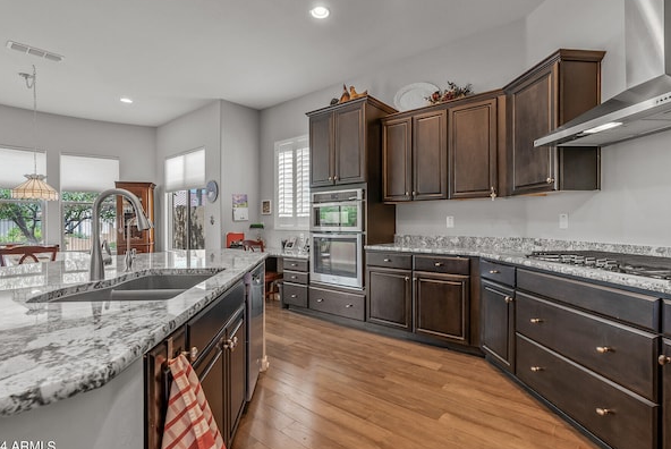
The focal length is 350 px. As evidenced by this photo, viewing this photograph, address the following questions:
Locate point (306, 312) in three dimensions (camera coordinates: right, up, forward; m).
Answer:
(-0.36, -1.10, 4.32)

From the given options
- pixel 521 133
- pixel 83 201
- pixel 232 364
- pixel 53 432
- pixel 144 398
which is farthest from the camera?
pixel 83 201

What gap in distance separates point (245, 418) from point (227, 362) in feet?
2.27

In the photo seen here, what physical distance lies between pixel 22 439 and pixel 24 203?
271 inches

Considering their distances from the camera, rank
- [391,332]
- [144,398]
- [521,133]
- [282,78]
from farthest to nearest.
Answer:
[282,78] > [391,332] > [521,133] > [144,398]

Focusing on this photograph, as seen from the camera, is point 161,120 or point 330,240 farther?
point 161,120

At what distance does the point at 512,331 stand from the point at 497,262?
0.51m

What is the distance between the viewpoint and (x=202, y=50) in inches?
155

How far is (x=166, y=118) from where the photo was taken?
20.8 feet

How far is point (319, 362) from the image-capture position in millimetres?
2864

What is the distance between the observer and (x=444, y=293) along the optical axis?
10.2 ft

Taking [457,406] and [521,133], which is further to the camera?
[521,133]

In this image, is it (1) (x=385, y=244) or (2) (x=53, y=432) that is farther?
(1) (x=385, y=244)

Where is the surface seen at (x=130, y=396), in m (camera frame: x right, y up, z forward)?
(-0.45, -0.38, 0.77)

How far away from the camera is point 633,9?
2112mm

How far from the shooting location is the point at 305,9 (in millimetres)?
3186

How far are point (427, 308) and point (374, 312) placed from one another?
0.61 metres

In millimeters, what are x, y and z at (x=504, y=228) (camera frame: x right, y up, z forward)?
(1656, -40, 3366)

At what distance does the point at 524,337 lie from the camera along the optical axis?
7.65 ft

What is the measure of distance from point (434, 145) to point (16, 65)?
4.98 metres

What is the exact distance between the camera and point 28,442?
58 cm

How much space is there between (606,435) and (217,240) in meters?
4.97

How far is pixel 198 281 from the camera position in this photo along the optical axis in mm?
1918
